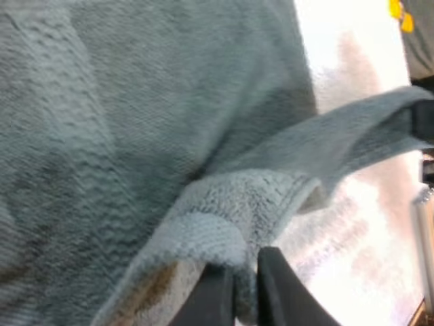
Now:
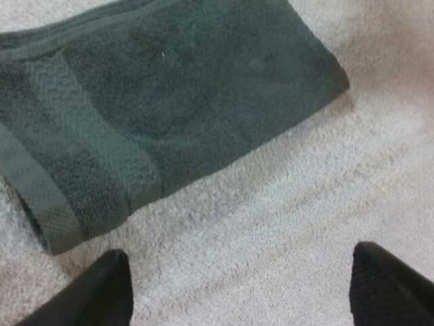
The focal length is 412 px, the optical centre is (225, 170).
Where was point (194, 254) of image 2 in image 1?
out of view
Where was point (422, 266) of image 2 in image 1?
out of view
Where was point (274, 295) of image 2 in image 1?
out of view
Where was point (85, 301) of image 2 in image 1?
on the gripper
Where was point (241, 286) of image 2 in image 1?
out of view
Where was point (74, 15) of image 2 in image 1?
out of view
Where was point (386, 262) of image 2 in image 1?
on the gripper
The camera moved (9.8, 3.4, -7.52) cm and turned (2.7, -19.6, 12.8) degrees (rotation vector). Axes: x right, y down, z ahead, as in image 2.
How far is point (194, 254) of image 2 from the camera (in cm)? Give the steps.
Same point in image 1: out of view, so can't triangulate
Depth by eye ≈ 27.6 cm
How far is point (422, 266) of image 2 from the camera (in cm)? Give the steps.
Same point in image 1: out of view, so can't triangulate
Depth by eye ≈ 37.6 cm
